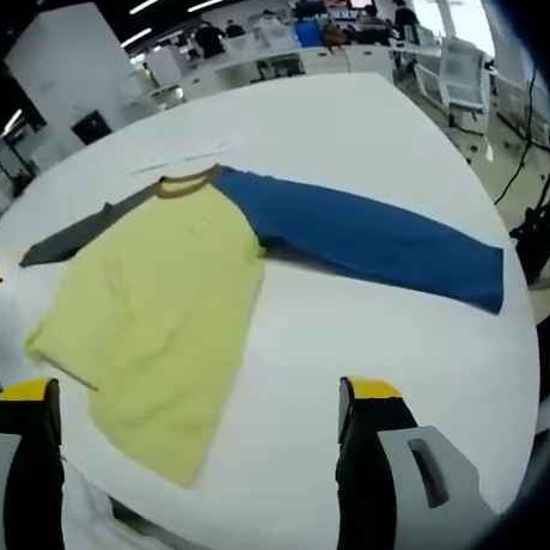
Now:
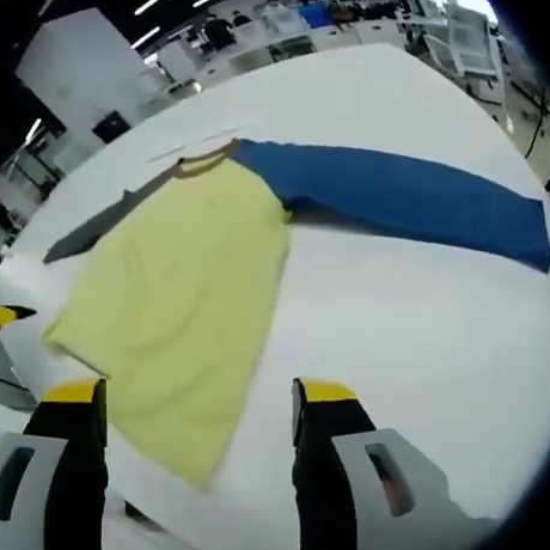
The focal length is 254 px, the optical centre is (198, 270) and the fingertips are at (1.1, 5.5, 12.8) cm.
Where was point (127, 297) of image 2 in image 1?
[110, 313]
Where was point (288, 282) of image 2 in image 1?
[260, 313]
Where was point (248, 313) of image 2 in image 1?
[224, 338]
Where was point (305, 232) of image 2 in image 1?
[277, 268]
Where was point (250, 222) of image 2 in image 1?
[227, 253]
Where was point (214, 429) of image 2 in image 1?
[196, 438]
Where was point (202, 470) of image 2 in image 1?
[187, 474]
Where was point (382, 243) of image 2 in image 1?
[348, 284]
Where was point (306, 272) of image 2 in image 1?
[276, 304]
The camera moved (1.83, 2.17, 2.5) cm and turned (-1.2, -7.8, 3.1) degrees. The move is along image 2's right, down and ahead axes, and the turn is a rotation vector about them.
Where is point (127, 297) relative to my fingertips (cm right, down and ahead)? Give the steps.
Same point in image 1: (110, 313)
Lens distortion: too large to triangulate
Estimated depth ≈ 29.4 cm
Right of the camera ≈ -8.5 cm
Down from the camera ≈ 3.2 cm
From the fingertips = (right, down, depth) − fingertips = (-8.5, 3.2, 29.4) − (1.1, 5.5, 12.8) = (-9.6, -2.3, 16.6) cm
Between the fingers? no
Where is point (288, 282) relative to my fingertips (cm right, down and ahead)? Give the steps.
Same point in image 1: (260, 313)
Lens distortion: small
Corrected for the turn = (260, 313) rotated by (1.2, 7.8, -3.1) degrees = (300, 305)
Shift in y = 305 − 282 = 23 px
Pixels from centre = 305 − 270 = 35 px
Depth = (focal length × move down − pixels from centre × move ahead) / shift = (254 × 2.17 − 35 × 2.5) / 23 = (551.18 − 87.5) / 23 = 463.68 / 23 = 20.2 cm
Right of the camera ≈ 7.5 cm
Down from the camera ≈ 1.0 cm
From the fingertips = (right, down, depth) − fingertips = (7.5, 1.0, 20.2) − (1.1, 5.5, 12.8) = (6.4, -4.5, 7.4) cm
Between the fingers? no
